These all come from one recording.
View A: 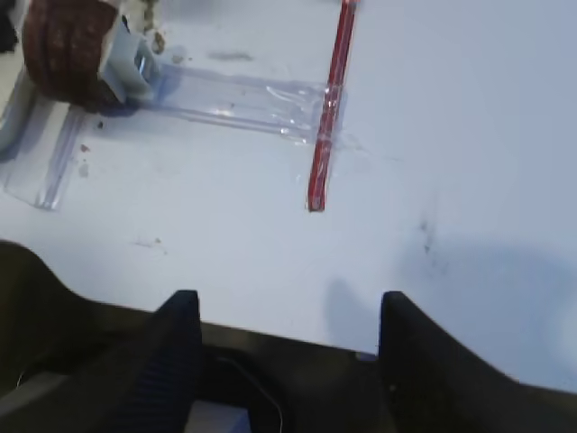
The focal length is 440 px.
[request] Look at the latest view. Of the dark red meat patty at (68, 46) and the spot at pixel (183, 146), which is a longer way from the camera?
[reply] spot at pixel (183, 146)
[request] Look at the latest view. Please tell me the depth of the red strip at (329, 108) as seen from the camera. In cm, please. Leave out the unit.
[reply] 29.4
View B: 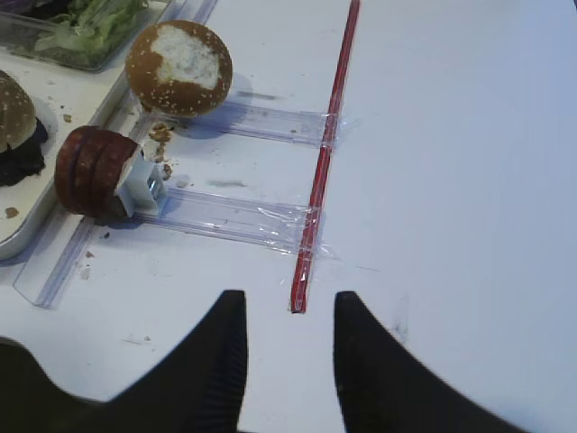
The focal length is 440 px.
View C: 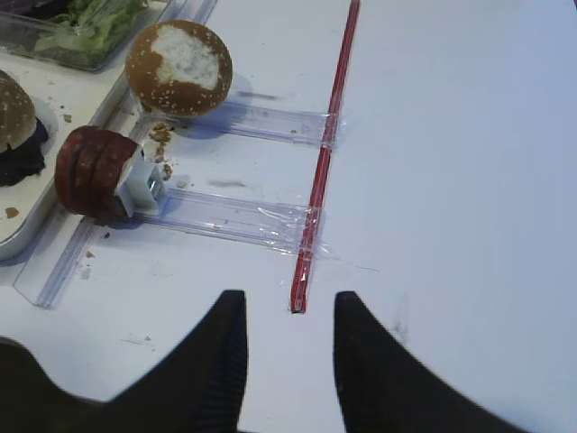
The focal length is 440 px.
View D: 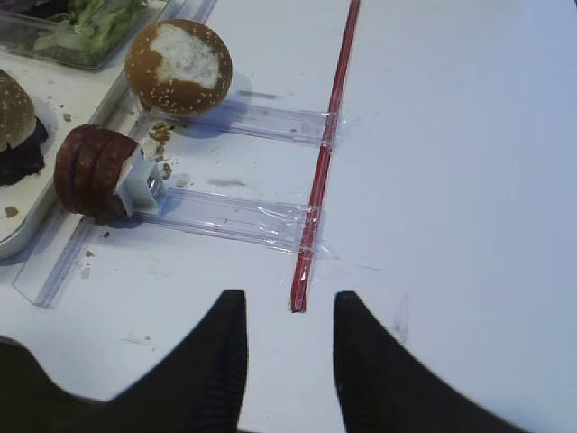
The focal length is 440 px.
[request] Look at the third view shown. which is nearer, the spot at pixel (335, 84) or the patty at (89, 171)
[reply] patty at (89, 171)
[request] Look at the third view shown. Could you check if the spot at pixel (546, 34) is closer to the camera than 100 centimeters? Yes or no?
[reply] yes
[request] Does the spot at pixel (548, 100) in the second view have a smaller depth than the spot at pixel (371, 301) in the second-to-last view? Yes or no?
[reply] no
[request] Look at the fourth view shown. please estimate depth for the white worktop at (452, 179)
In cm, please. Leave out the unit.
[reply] 36.9
